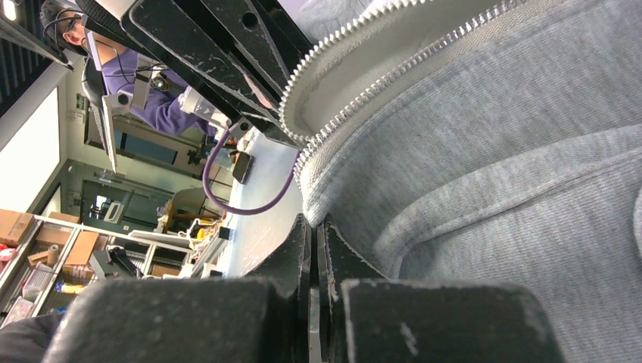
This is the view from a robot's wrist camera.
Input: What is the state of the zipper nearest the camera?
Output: Open, with its teeth separated
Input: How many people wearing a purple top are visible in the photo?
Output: There is one person wearing a purple top.
Input: Need the farther of point (38, 72) and the zipper tape at (333, 83) from the camera.
Output: point (38, 72)
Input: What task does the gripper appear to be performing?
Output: The gripper appears to be handling a grey fabric garment or similar item by its zipper edge.
